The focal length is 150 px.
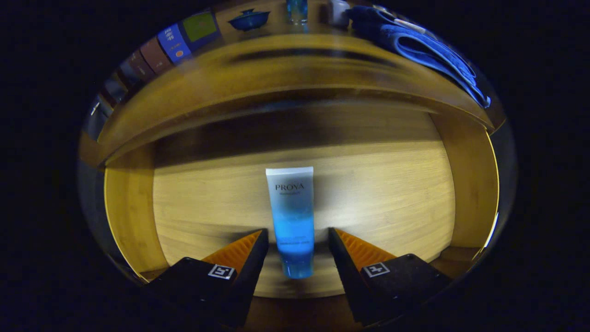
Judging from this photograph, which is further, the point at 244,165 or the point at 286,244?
the point at 244,165

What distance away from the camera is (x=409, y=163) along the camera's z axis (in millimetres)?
151

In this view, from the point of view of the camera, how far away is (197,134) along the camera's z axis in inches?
6.68

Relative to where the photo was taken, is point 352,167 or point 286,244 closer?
point 286,244

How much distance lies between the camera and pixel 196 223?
0.481ft

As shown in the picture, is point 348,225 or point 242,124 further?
point 242,124

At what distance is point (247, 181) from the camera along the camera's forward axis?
15.5 cm

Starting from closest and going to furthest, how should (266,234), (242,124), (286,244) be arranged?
1. (286,244)
2. (266,234)
3. (242,124)

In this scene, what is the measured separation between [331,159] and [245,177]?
94mm

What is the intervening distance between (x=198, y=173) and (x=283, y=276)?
0.18 m

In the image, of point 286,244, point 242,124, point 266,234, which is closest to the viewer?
point 286,244

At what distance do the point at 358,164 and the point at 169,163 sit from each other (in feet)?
0.85

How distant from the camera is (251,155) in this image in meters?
0.16

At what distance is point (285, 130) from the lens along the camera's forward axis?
16.3cm

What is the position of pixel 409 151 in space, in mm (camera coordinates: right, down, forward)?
(143, -31, 154)

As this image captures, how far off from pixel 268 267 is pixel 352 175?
155mm

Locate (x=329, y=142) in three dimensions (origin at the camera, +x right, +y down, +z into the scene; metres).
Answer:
(0.034, -0.037, 0.159)

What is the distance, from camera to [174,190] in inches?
6.13

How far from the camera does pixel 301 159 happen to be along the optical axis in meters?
0.16

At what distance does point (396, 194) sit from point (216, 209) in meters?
0.21

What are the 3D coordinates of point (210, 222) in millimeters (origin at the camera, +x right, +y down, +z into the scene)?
(-103, 67, 147)

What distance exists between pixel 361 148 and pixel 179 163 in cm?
23.9

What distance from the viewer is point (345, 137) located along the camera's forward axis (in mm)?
160
